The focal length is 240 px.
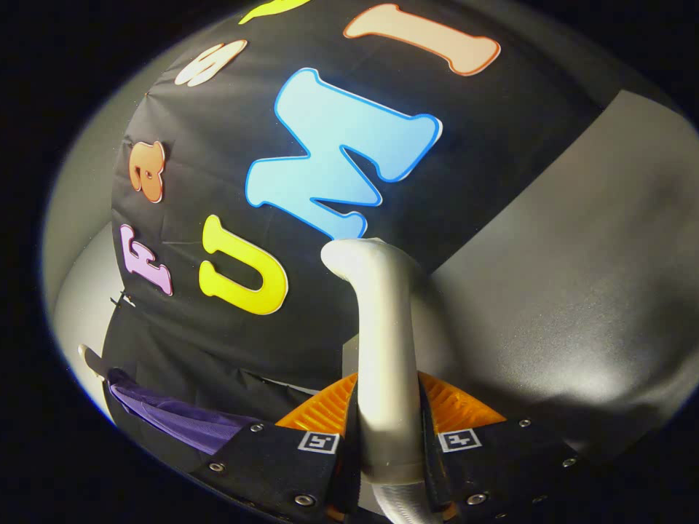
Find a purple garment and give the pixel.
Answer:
(176, 418)

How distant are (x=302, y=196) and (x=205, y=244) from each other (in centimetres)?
35.6

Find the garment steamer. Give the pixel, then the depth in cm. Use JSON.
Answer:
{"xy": [384, 342], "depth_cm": 11.5}

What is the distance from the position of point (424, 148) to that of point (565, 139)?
0.920ft

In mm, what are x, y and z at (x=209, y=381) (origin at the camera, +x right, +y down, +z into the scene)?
(-699, 623, 849)

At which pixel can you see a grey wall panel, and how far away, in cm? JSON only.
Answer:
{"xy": [591, 276], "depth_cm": 7.9}

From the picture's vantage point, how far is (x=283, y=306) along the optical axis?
65.7 cm

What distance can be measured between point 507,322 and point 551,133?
1.368 feet

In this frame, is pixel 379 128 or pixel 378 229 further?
pixel 378 229

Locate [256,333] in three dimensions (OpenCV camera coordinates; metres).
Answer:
(-0.331, 0.277, 0.753)

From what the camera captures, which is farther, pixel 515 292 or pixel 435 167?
pixel 435 167

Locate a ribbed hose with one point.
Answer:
[403, 505]

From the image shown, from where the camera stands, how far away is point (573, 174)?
0.10 m

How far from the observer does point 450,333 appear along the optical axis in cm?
16.3

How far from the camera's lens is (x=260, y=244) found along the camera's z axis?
55.6 centimetres

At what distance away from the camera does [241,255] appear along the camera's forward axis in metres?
0.58

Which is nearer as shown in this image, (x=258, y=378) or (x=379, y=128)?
(x=379, y=128)

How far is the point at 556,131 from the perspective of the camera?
235mm

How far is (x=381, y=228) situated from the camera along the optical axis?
458 millimetres

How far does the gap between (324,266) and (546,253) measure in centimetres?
47.3

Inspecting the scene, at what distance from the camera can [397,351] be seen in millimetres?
111
